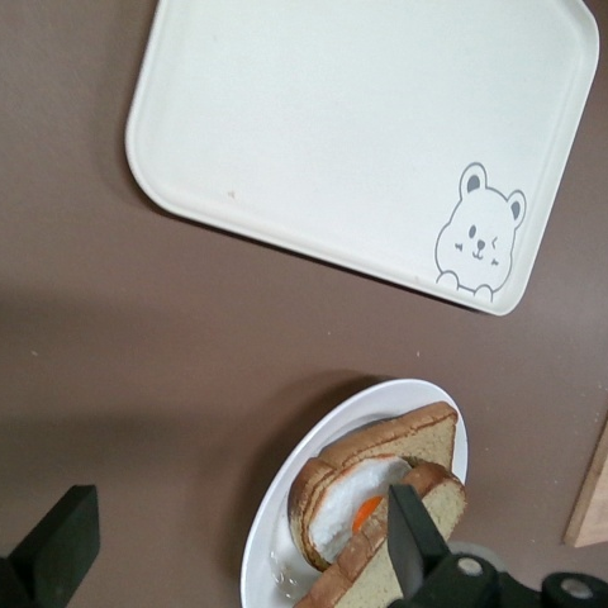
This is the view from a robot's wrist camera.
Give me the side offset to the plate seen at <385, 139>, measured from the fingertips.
The off-center distance of the plate seen at <385, 139> from the gripper centerline is 3.2 inches to the right.
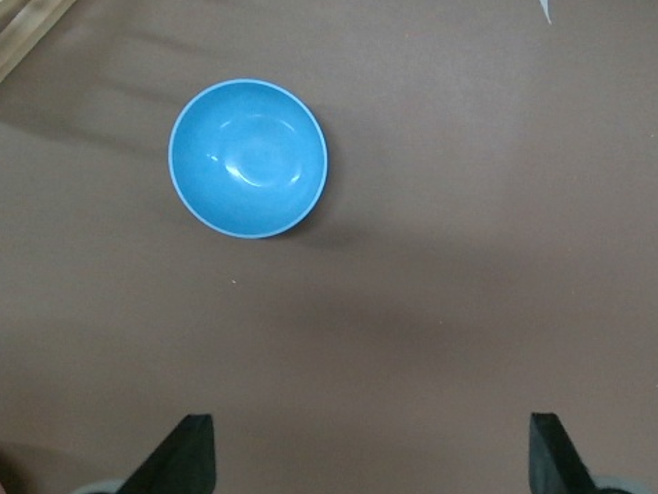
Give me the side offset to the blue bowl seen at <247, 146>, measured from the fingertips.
The off-center distance of the blue bowl seen at <247, 146> from the gripper centerline is 5.4 inches to the left.
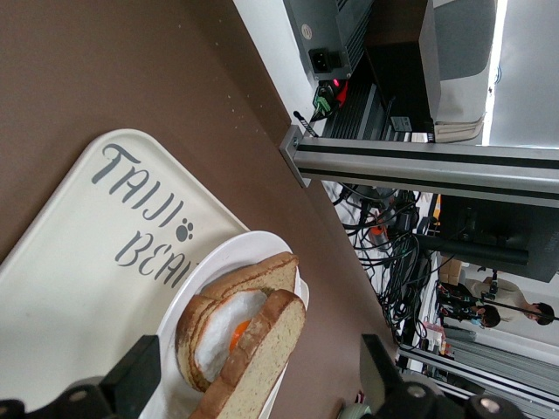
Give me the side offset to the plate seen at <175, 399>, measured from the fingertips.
The off-center distance of the plate seen at <175, 399> from the gripper centerline is 3.4 inches to the left.
